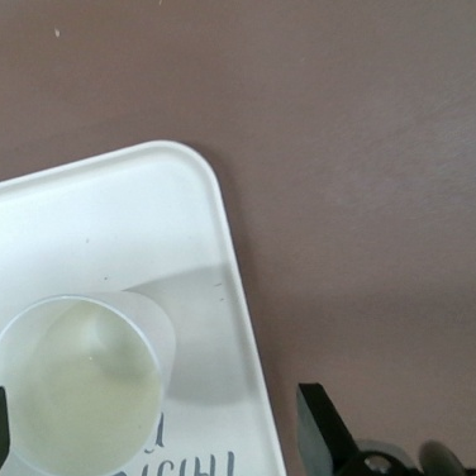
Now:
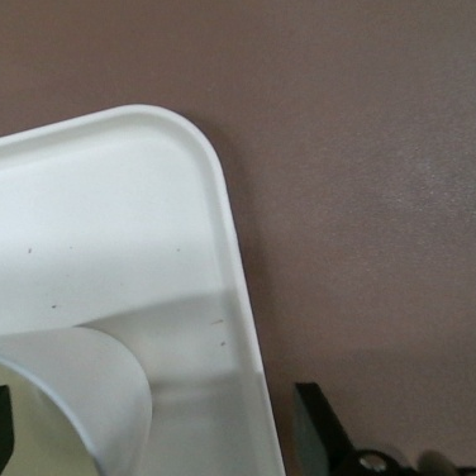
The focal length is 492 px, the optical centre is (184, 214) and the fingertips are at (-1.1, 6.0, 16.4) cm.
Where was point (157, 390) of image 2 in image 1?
[179, 330]
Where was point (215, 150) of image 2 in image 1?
[213, 170]
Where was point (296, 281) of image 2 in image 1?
[270, 256]
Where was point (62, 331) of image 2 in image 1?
[112, 294]
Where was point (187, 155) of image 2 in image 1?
[194, 173]
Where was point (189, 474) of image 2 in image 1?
[200, 385]
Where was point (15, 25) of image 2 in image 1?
[70, 83]
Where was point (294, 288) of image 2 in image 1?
[268, 260]
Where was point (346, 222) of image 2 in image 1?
[302, 215]
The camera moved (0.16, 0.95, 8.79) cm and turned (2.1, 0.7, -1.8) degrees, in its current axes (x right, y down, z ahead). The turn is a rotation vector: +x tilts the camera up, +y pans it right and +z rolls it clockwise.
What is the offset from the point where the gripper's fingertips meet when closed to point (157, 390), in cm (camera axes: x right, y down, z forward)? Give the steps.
Same point in image 1: (179, 330)
Lens distortion: small
With the camera's turn undone = (179, 330) rotated by (-2.1, -0.7, 1.8) degrees = (169, 349)
Shift in y = 349 − 390 = -41 px
Pixels from centre = 349 − 214 = 135 px
Depth = (focal length × move down − pixels from centre × move ahead) ÷ shift = (492 × 0.95 − 135 × 8.79) ÷ (-41) = (467.4 − 1186.65) ÷ (-41) = -719.25 ÷ (-41) = 17.5 cm
Right of the camera = (x − centre x) × depth ÷ focal length = (157 − 184) × 17.5 ÷ 492 = -1.0 cm
Down from the camera = (y − centre y) × depth ÷ focal length = (390 − 214) × 17.5 ÷ 492 = 6.3 cm
Offset = (right, down, depth) − fingertips = (-1.0, 6.3, 17.5) − (-1.1, 6.0, 16.4) = (0.1, 0.3, 1.1) cm
If I closed now, would that point be between the fingertips? maybe
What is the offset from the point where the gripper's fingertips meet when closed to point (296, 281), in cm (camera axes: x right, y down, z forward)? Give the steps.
Same point in image 1: (270, 256)
Lens distortion: small
With the camera's turn undone = (270, 256) rotated by (-2.1, -0.7, 1.8) degrees = (262, 277)
Shift in x = 262 − 296 = -34 px
Pixels from centre = 262 − 184 = 78 px
Depth = (focal length × move right − pixels from centre × move ahead) ÷ shift = (492 × 0.16 − 78 × 8.79) ÷ (-34) = (78.72 − 685.62) ÷ (-34) = -606.9 ÷ (-34) = 17.8 cm
Right of the camera = (x − centre x) × depth ÷ focal length = (296 − 184) × 17.8 ÷ 492 = 4.1 cm
Down from the camera = (y − centre y) × depth ÷ focal length = (281 − 214) × 17.8 ÷ 492 = 2.4 cm
Offset = (right, down, depth) − fingertips = (4.1, 2.4, 17.8) − (-1.1, 6.0, 16.4) = (5.2, -3.6, 1.4) cm
If I closed now, would that point be between the fingertips? no
